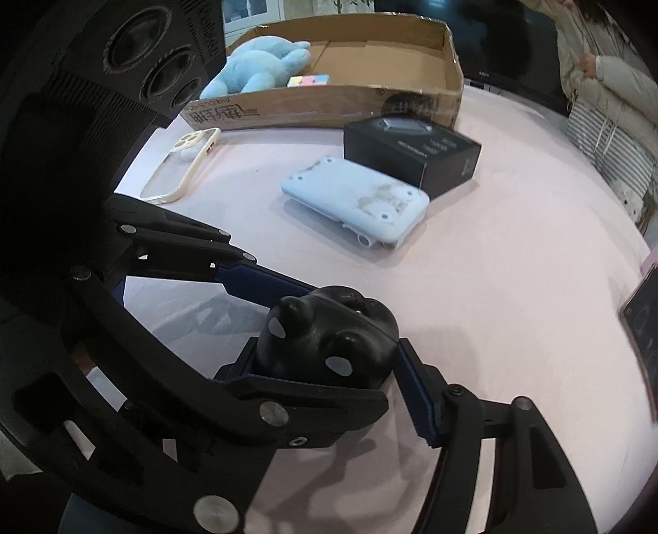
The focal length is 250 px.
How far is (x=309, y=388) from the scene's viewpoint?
0.070m

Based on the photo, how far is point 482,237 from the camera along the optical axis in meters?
0.178

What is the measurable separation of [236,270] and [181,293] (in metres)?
0.081

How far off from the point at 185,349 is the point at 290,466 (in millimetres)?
94

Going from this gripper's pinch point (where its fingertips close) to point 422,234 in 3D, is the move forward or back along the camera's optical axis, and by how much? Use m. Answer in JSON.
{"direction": "forward", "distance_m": 0.054}

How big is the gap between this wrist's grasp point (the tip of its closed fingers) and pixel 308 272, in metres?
0.053

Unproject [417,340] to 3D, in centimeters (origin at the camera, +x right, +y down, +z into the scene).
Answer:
(5.0, 4.1, 13.3)

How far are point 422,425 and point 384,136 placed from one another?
205mm

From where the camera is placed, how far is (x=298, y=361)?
93mm

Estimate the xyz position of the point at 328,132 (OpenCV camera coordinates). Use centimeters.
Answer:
(0.1, -18.4, 30.8)

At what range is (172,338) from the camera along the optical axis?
14.1cm

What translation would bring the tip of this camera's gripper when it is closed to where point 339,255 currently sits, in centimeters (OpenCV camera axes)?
(0.7, -4.5, 4.5)

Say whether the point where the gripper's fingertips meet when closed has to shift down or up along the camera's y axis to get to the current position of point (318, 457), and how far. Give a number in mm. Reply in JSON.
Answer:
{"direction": "down", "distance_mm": 55}

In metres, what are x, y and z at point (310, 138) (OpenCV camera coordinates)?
(-0.023, -0.171, 0.302)

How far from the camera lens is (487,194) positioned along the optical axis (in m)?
0.213

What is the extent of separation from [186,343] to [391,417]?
5.06 inches

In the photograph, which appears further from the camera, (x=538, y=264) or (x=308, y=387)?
(x=538, y=264)

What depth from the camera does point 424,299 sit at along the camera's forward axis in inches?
5.85

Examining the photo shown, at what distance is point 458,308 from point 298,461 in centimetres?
12.7

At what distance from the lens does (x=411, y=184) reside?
180 mm

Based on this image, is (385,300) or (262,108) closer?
(385,300)

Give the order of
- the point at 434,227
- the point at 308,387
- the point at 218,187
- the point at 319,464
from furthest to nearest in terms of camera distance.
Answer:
1. the point at 218,187
2. the point at 434,227
3. the point at 319,464
4. the point at 308,387

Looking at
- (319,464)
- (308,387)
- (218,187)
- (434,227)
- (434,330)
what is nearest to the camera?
(308,387)

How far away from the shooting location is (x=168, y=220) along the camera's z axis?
105 mm

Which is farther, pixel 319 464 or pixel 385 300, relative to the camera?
pixel 385 300

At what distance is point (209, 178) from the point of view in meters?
0.265

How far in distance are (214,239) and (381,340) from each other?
9.3cm
